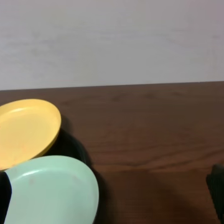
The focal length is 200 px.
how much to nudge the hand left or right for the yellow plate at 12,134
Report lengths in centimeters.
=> Left 18.3 cm.
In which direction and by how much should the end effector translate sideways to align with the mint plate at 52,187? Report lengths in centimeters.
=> Left 7.4 cm.
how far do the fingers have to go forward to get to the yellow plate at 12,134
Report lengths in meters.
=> 0.270 m.
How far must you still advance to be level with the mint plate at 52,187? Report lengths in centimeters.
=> 14.4 cm.
